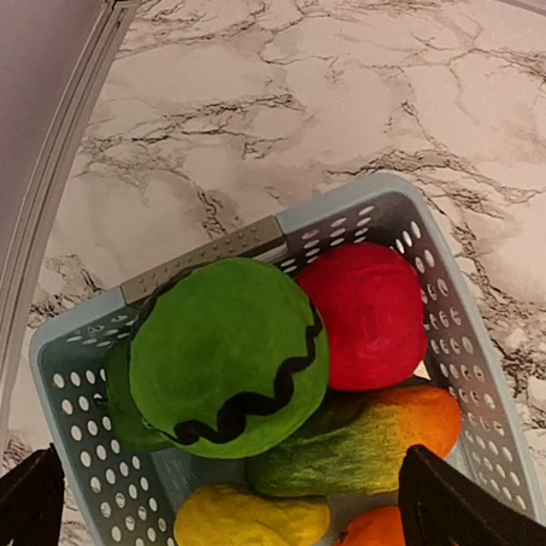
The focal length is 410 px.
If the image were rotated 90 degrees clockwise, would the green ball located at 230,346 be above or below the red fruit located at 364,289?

Above.

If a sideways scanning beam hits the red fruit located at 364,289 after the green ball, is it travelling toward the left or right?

Right.

